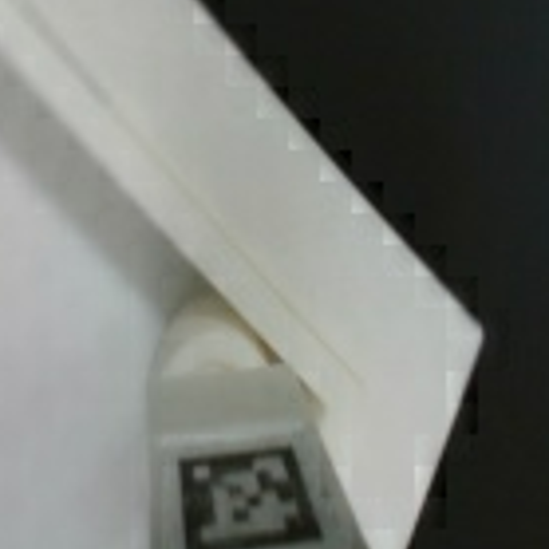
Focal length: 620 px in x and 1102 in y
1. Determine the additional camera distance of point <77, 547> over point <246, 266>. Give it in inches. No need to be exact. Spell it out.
One inch
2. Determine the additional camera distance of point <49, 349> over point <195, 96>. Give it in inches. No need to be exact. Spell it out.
One inch
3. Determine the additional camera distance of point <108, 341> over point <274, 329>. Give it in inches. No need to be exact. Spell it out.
One inch
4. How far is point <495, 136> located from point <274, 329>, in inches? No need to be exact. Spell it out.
Three inches
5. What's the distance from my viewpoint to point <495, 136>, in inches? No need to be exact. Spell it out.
Seven inches
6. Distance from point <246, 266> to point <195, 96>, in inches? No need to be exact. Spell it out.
One inch
